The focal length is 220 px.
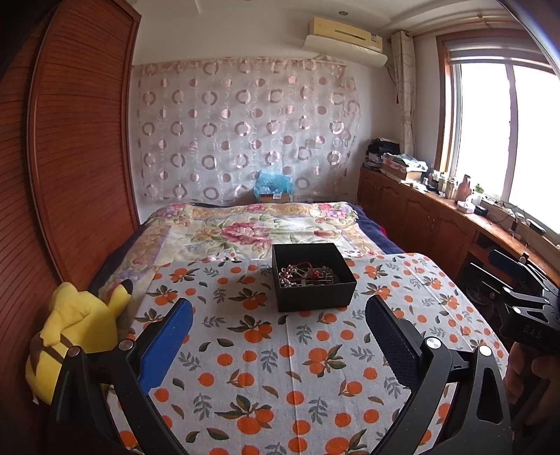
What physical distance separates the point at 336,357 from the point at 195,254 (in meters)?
0.850

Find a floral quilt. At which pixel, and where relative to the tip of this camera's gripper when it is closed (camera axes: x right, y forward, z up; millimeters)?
(252, 230), offset (-153, 1093, 77)

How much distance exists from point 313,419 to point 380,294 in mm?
273

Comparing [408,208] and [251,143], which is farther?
[251,143]

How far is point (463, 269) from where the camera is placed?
102.9cm

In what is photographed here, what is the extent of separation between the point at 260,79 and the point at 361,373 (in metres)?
2.196

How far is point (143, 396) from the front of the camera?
41 mm

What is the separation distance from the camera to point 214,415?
0.180 meters

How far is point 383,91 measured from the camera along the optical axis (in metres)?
1.799

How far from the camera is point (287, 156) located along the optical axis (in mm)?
2069

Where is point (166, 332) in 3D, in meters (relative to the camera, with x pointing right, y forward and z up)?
(-0.051, 0.080, -0.042)

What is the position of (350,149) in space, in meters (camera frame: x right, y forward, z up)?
(0.752, 2.069, 0.946)

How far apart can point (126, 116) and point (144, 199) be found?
1278 mm

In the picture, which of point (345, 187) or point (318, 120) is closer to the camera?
point (318, 120)

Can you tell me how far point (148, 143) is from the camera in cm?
169.3

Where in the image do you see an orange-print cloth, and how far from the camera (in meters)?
(280, 364), 0.255 meters

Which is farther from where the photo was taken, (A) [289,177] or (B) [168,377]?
(A) [289,177]

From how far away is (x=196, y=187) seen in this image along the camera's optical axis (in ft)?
6.623

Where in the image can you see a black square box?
(313, 281)

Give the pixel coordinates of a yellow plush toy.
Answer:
(75,336)

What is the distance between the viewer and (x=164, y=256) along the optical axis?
0.870 m
